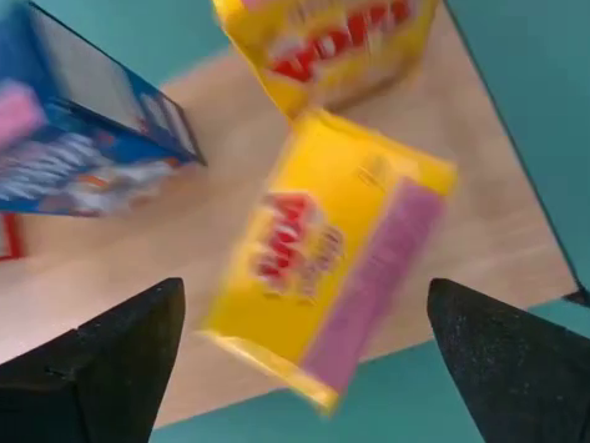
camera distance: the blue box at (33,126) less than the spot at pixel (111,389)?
no
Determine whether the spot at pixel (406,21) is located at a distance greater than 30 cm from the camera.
no
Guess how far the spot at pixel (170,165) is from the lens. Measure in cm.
~21 cm
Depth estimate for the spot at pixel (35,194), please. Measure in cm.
~17 cm
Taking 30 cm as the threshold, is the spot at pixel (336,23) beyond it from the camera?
no
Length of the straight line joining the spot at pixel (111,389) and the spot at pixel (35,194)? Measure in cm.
~14 cm
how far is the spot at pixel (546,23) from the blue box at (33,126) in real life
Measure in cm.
~28 cm
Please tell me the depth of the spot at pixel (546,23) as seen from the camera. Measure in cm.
~25 cm
